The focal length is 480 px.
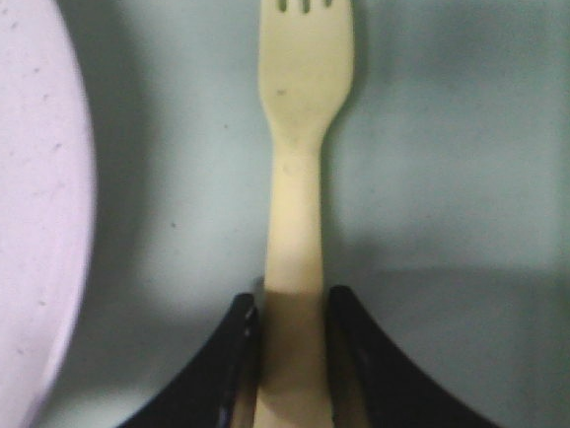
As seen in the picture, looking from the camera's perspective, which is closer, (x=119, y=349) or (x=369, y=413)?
(x=369, y=413)

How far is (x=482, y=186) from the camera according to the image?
0.126m

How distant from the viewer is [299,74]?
0.121 meters

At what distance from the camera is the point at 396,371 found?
7.9cm

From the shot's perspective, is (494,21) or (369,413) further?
(494,21)

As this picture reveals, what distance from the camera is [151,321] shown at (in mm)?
130

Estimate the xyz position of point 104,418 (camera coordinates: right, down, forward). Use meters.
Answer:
(-0.047, 0.053, 0.130)

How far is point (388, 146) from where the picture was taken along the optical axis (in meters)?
0.127

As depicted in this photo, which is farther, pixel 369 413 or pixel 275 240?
pixel 275 240

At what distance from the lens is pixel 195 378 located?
7.9 cm

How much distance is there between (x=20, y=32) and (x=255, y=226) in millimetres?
78

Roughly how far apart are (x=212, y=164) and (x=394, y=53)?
56mm

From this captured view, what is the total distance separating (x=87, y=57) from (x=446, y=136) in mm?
98

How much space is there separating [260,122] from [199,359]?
66 millimetres

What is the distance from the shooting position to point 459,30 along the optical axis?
126 millimetres

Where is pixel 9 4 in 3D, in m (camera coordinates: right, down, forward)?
(-0.070, -0.053, 0.123)

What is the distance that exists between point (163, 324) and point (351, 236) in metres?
0.055

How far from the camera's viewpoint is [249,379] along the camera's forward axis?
7.8 cm

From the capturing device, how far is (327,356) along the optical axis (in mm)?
87

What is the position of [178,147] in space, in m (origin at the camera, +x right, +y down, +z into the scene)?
(-0.029, -0.018, 0.130)
